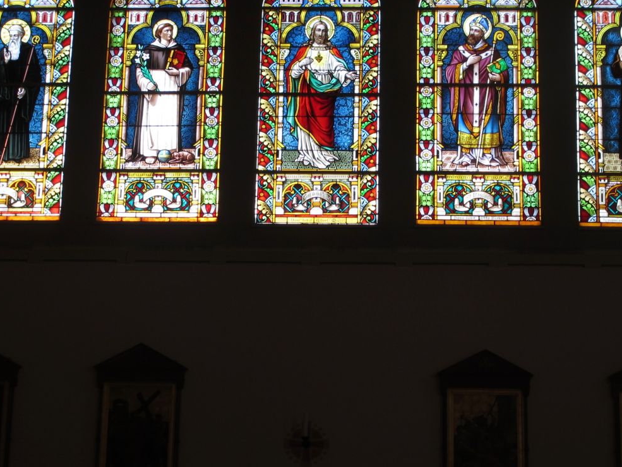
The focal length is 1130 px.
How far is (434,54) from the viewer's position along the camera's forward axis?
986cm

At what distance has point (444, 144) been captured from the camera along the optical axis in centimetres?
968

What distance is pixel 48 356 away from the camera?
920 cm

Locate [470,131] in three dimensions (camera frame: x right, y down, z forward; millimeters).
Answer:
(1375, -875, 9697)

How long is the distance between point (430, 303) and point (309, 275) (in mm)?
1014

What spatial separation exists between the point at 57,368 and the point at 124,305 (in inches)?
28.9

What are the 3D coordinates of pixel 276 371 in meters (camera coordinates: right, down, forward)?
(-0.28, 1.11, 9.09)

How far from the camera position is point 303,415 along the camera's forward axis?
8.99m

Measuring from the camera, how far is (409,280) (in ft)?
30.3

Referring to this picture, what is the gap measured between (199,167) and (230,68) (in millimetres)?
914

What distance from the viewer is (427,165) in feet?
31.6

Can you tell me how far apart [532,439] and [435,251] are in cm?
169

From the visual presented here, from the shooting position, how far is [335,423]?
8.97 m

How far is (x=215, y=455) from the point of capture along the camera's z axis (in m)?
8.95

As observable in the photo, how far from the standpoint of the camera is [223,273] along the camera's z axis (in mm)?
9311

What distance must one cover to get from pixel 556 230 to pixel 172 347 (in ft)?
10.9

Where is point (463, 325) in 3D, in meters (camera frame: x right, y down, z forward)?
(1.24, 0.75, 9.13)

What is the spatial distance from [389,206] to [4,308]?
3.31 metres
